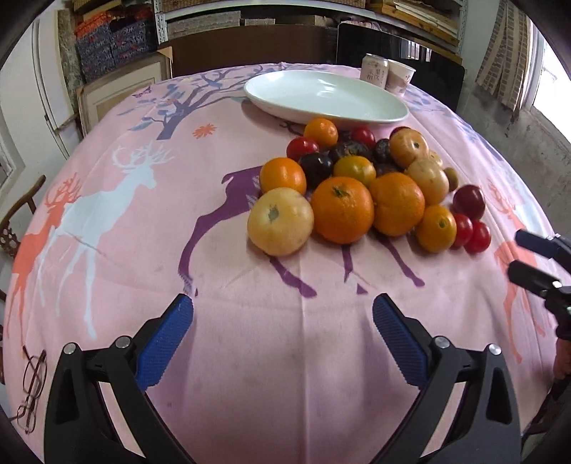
The span of the pale yellow fruit from edge to edge is 4.2 centimetres.
The distance of the empty white plate at (325, 96) from the drink can at (374, 70) is about 18.9 centimetres.
The pale yellow fruit sits 13.0 centimetres from the camera.
The distance between the lens and the drink can is 35.8 centimetres.
